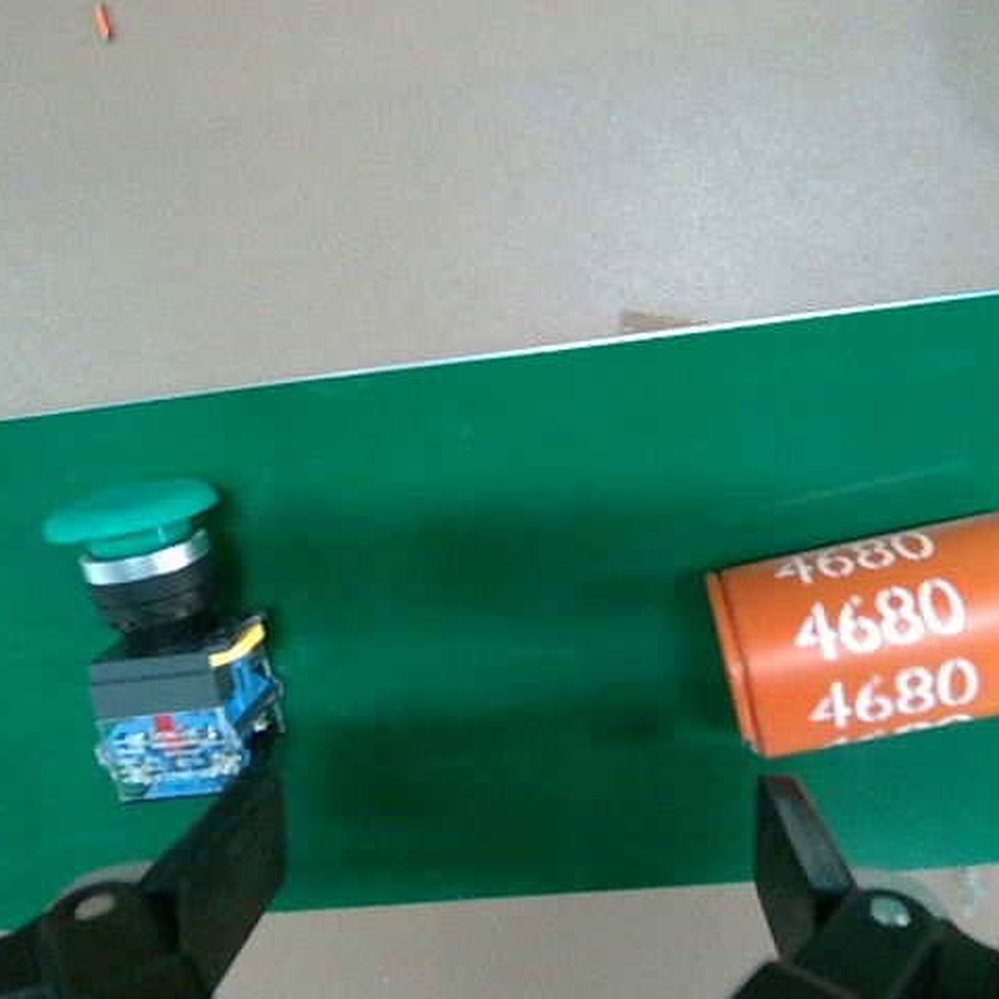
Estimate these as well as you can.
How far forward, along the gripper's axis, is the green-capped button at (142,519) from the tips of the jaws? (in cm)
3.7
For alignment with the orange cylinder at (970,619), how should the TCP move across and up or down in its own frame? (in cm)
right: 9.5, then up: 3.3
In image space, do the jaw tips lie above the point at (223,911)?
yes
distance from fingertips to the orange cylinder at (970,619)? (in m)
0.102
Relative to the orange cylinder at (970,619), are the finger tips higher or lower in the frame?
lower
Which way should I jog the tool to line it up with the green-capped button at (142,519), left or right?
left
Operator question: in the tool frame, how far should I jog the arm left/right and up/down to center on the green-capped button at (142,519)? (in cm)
left: 9.5, then up: 5.2
